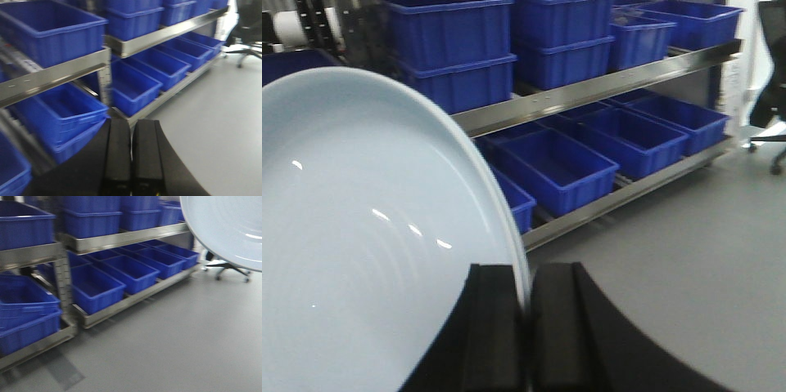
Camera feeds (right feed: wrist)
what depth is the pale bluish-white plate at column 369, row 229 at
about 16 centimetres
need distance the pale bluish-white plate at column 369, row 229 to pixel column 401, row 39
about 121 centimetres
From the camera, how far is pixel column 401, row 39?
about 124 centimetres
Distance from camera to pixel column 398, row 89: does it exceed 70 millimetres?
yes
